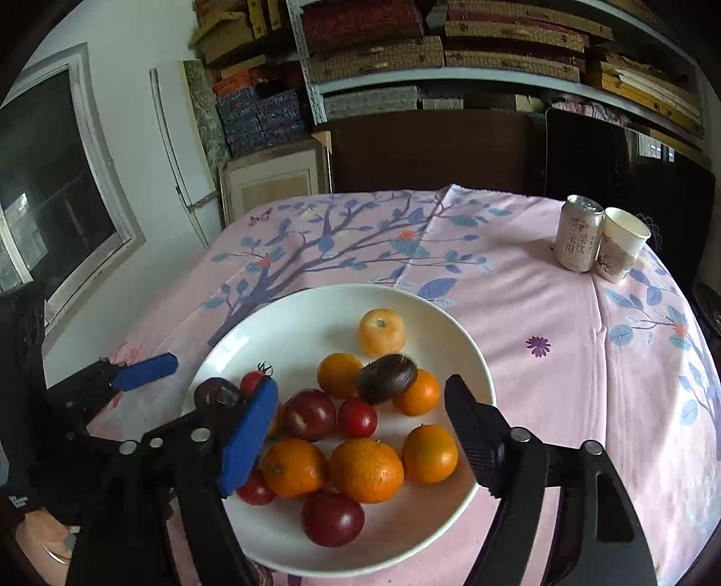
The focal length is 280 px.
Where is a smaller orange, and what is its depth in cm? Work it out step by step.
Position in the image: (422, 395)
Edges: (403, 413), (435, 377)
Size in pixels = sqrt((435 - 403)**2 + (413 - 377)**2) = 48 px
Real size ~ 3.3 cm
Depth = focal length * real size / size in pixels = 280 * 3.3 / 48 = 19.2 cm
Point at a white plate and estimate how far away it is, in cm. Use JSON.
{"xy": [294, 332], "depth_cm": 27.5}
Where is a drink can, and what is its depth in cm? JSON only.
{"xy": [581, 216], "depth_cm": 24.5}
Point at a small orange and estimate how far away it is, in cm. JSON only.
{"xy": [366, 469], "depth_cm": 13.5}
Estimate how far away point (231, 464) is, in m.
0.066
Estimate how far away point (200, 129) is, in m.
1.045
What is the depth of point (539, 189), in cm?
83.4
